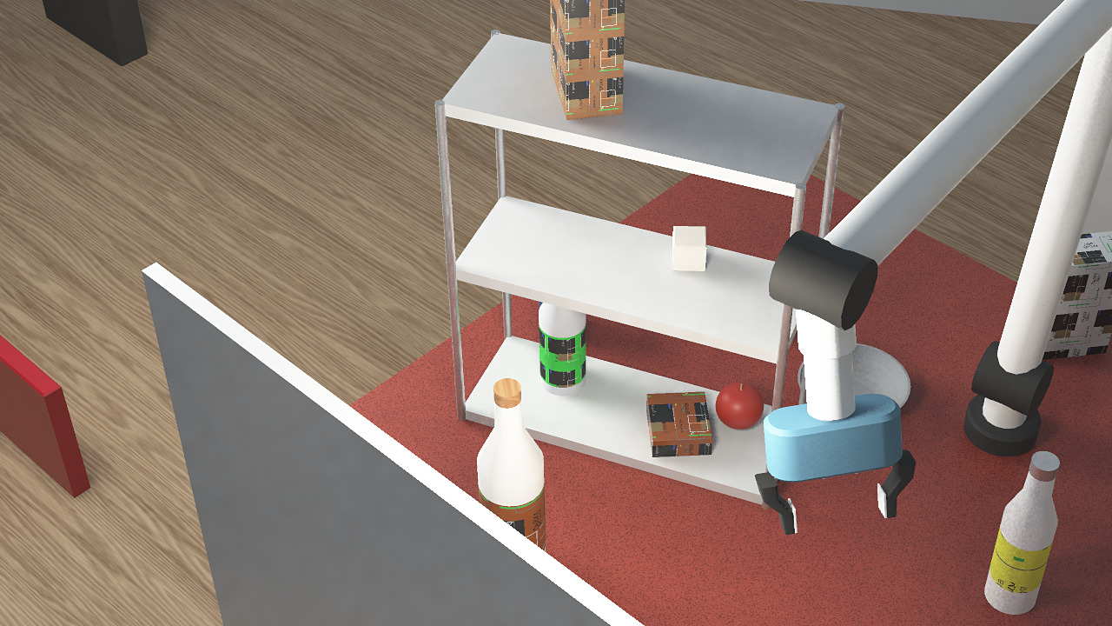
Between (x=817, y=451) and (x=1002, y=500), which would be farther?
(x=1002, y=500)

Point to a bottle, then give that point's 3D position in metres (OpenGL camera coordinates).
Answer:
(1024, 540), at (0.526, -0.255, -1.895)

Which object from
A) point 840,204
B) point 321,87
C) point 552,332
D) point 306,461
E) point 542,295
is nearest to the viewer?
point 306,461

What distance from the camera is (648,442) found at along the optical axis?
2.172 metres

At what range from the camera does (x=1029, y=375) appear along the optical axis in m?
2.094

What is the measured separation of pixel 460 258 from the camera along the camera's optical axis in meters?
2.070

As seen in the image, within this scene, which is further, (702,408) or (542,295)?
(702,408)

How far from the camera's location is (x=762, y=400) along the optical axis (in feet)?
7.109

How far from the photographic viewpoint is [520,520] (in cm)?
193.4

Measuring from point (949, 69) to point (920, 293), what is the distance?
87.59 inches

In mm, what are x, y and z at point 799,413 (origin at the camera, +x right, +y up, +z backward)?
(240, -99, -1663)

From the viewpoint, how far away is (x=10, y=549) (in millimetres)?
3283

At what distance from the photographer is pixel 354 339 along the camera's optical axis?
3.719 meters

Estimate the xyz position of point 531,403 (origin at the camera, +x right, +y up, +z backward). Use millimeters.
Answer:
(-33, -120, -2226)

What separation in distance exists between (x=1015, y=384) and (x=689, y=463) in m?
0.417

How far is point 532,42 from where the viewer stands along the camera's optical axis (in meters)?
1.984

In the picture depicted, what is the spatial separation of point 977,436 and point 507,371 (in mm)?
620

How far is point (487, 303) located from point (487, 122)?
6.330ft
